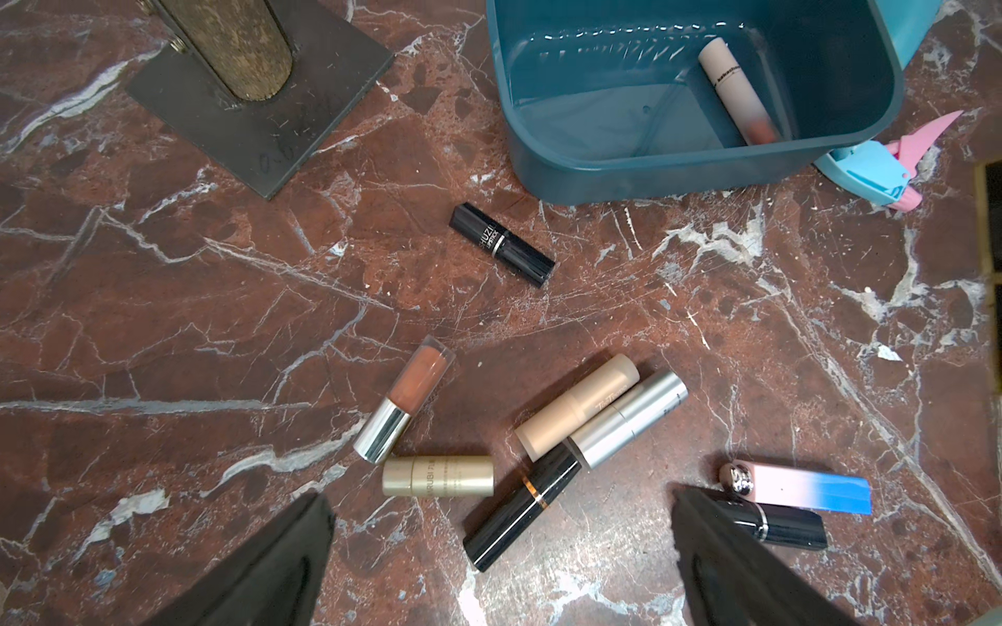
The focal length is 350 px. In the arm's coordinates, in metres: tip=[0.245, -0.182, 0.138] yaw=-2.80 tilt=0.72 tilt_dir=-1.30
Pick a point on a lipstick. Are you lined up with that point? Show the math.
Lipstick: at (471, 223)
Spot straight below the gripper: (487, 449)
Error right in the image ~ -0.011 m
Error up in the image ~ 0.136 m
Image right, in the arm's axes = (cos(yaw), sin(yaw)) = (cos(-2.80), sin(-2.80)) = (-0.942, -0.335)
Image up, in the arm's axes = (-sin(yaw), cos(yaw)) = (0.335, -0.942)
Move = error right * image right + error up * image up = -0.011 * (-0.942, -0.335) + 0.136 * (0.335, -0.942) = (0.056, -0.124) m
Goal = tip + move = (0.245, -0.182) + (0.056, -0.124) = (0.301, -0.306) m
Distance to move = sqrt(0.056**2 + (-0.124)**2) = 0.136 m
Lined up (within 0.02 m)? 0.136 >= 0.02, so no
